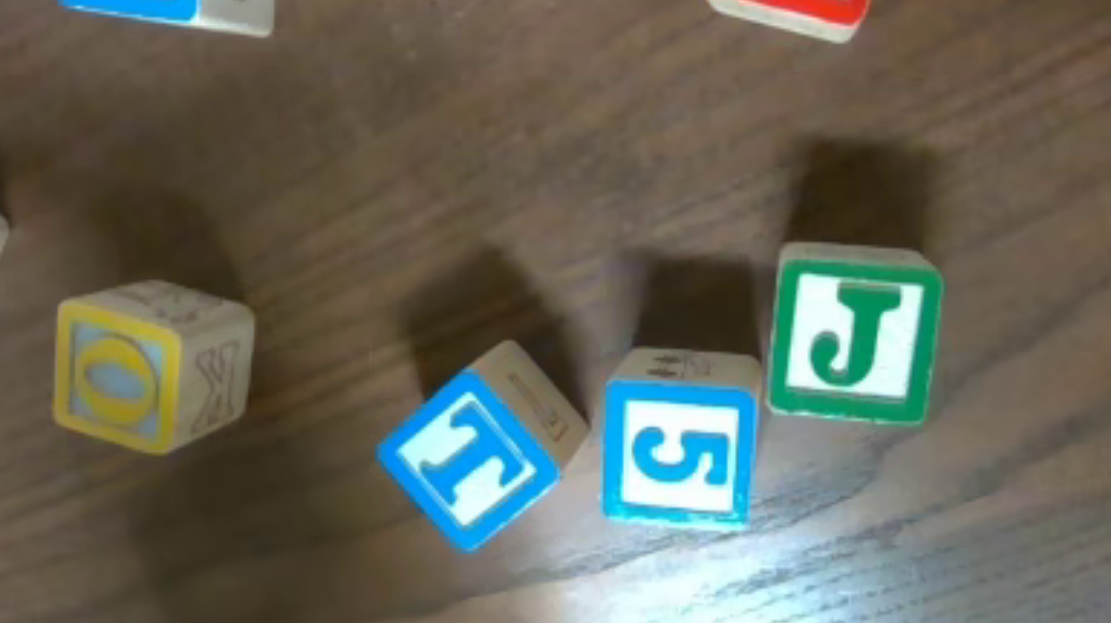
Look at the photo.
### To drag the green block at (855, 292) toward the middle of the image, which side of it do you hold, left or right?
left

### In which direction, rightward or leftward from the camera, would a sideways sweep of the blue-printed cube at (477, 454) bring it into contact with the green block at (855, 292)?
rightward

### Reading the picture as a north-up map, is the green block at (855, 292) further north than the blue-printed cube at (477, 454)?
yes

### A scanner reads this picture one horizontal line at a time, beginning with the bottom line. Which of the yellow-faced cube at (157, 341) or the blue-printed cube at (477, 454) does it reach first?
the blue-printed cube

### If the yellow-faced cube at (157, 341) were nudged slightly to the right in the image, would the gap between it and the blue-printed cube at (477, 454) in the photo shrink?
yes

